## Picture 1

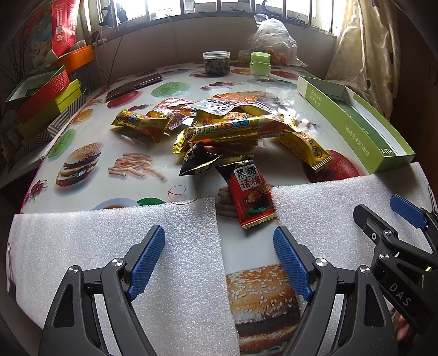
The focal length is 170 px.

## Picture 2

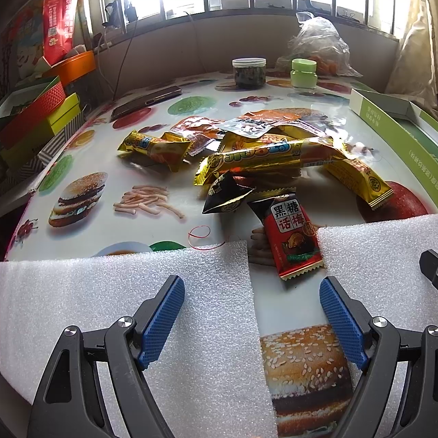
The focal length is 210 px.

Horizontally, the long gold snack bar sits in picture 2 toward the right.
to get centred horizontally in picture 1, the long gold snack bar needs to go left.
